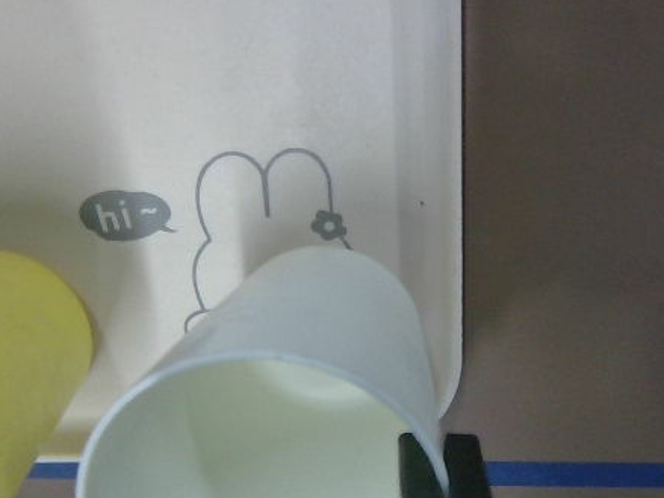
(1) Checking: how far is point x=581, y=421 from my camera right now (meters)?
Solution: 0.233 meters or so.
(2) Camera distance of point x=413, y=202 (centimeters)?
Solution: The camera is 21.2 centimeters from point x=413, y=202.
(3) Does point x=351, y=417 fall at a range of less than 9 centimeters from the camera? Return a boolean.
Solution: false
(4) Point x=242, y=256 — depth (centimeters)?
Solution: 22.5 centimeters.
